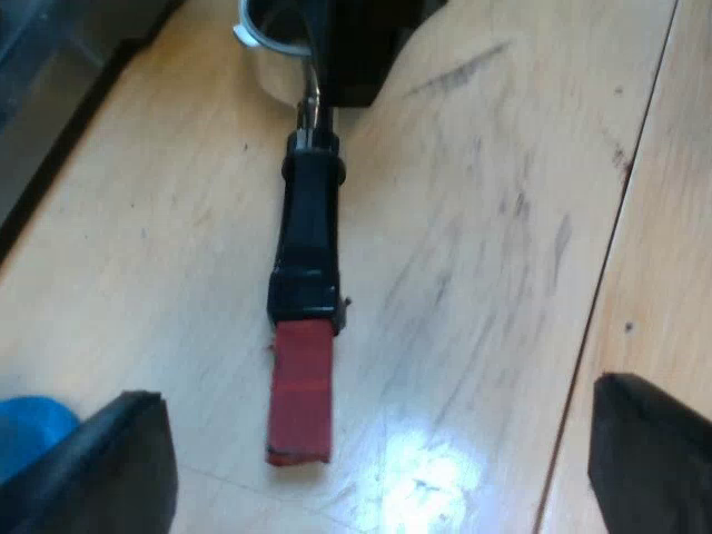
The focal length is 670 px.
Q: What's the distance from my viewpoint to the surface at column 407, row 58? No need to be exact.
A: 35 cm.
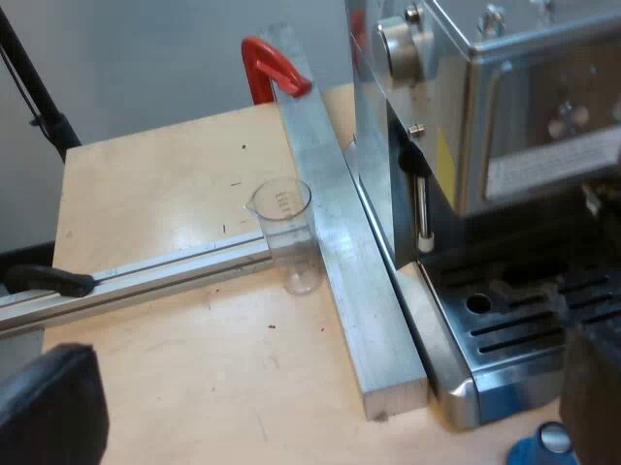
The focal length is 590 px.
Q: What's the distance from my viewpoint to the blue tamper located at column 543, row 446? No need to be exact.
A: 38 cm.
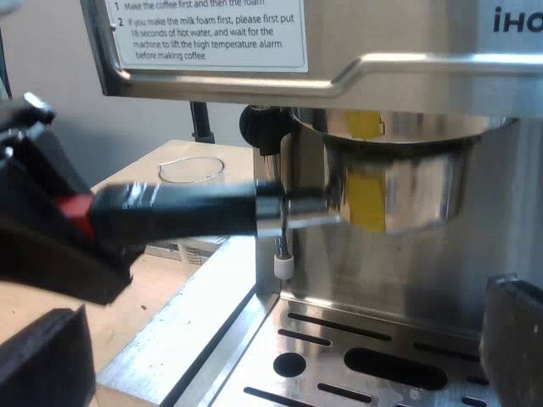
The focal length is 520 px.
Q: What's the distance from my viewpoint to the steel espresso machine located at column 406, row 76? No need to be exact.
A: 15 cm.
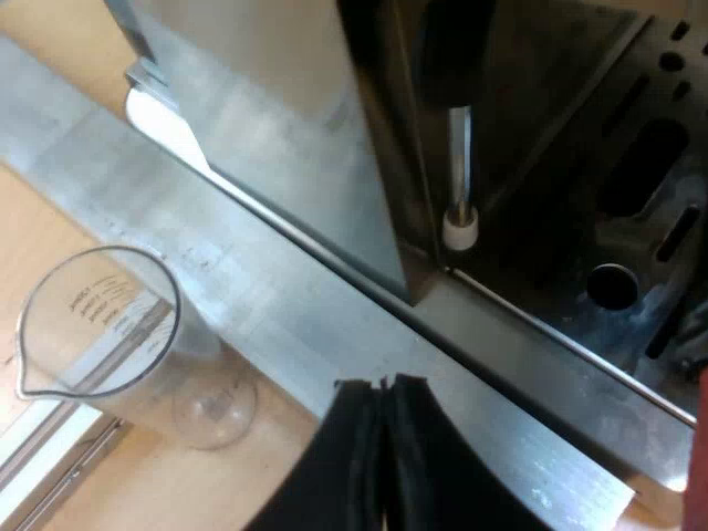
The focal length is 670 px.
Q: What's the distance from my viewpoint to the drip tray located at column 620, row 277? No need to be exact.
A: 26 cm.
